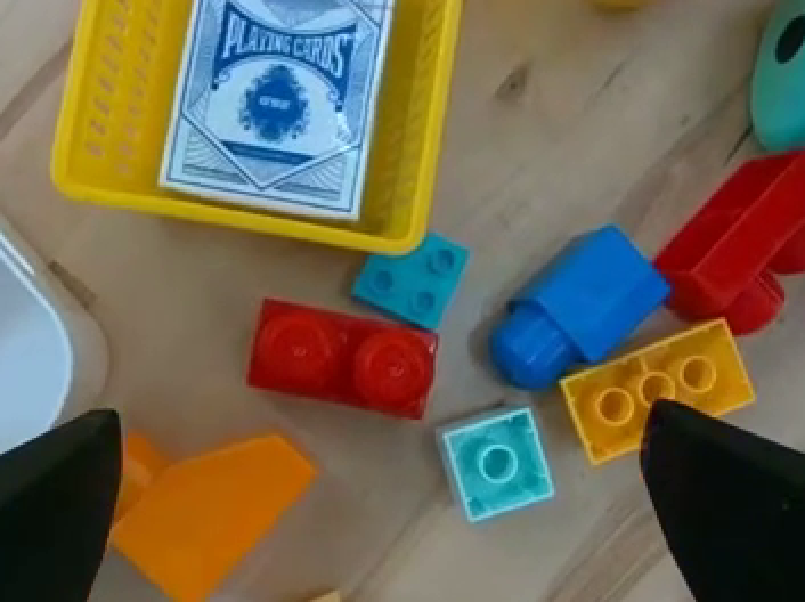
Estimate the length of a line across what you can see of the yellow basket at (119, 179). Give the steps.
Real span ≈ 11.3 cm
Edges: (81, 17), (451, 75)
Span in the image = sqrt((451 - 81)^2 + (75 - 17)^2) = 375 px
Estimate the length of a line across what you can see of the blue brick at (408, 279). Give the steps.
Real span ≈ 3.1 cm
Edges: (391, 316), (429, 235)
Span in the image = sqrt((429 - 391)^2 + (316 - 235)^2) = 89 px
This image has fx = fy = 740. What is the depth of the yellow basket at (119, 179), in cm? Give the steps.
Distance from the camera = focal length * real span / span in the image = 740 * 11.3 / 375 = 22.3 cm
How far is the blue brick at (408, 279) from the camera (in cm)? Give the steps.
Distance from the camera = focal length * real span / span in the image = 740 * 3.1 / 89 = 25.8 cm
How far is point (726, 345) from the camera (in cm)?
26.0
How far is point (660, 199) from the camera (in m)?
0.28
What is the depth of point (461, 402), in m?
0.28
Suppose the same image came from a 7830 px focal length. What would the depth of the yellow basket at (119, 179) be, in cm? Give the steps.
Distance from the camera = focal length * real span / span in the image = 7830 * 11.3 / 375 = 235.9 cm
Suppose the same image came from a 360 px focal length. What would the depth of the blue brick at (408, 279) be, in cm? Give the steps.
Distance from the camera = focal length * real span / span in the image = 360 * 3.1 / 89 = 12.5 cm
